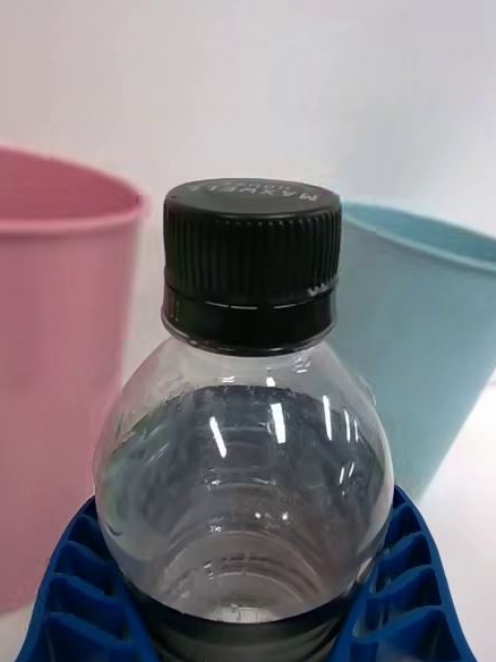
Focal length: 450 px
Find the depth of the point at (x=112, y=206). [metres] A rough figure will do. 0.26m
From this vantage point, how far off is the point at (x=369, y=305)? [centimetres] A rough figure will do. 30cm
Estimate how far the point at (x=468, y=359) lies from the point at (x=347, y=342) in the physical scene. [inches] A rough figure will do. 3in
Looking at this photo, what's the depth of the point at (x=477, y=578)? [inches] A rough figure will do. 13in
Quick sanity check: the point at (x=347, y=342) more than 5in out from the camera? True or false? true
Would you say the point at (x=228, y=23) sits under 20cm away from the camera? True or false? false
